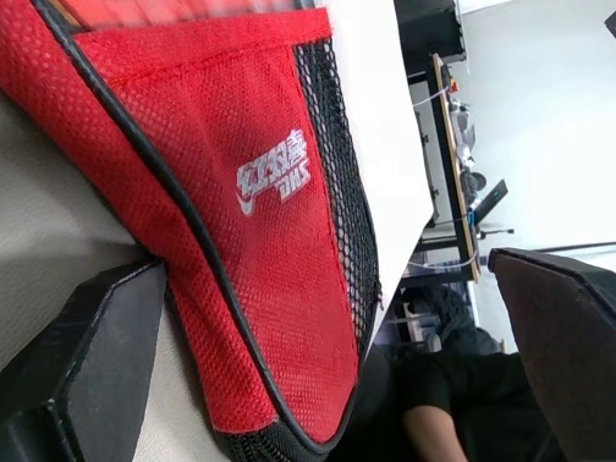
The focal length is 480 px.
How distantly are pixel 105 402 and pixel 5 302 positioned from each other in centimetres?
2.6

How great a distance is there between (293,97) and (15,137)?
0.285ft

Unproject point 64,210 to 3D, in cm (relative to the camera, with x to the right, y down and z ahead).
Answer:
(-4.5, -0.4, 8.6)

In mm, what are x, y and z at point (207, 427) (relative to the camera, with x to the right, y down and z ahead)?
(-25, 48, 118)

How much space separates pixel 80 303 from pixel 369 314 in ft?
0.494

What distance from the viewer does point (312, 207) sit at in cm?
15.4

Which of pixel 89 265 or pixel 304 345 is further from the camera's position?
pixel 304 345

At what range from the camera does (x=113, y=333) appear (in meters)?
0.070

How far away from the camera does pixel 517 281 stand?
97 millimetres

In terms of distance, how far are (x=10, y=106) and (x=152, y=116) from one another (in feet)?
0.075

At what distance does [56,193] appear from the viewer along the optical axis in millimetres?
84

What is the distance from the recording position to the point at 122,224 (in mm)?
94

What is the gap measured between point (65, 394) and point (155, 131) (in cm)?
4.7

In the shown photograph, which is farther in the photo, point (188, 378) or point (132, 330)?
point (188, 378)

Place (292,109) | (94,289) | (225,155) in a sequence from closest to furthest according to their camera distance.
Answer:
1. (94,289)
2. (225,155)
3. (292,109)

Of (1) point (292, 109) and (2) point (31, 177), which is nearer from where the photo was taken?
(2) point (31, 177)

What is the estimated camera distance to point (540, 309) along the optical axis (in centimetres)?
8.7

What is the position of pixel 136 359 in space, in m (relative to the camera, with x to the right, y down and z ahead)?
(-0.028, 0.021, 0.078)

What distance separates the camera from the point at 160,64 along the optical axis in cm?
8.8

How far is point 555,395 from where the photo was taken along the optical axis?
0.273 feet

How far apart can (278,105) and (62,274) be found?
0.075 meters

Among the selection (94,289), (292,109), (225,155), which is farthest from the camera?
(292,109)

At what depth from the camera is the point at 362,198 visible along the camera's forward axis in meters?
0.217
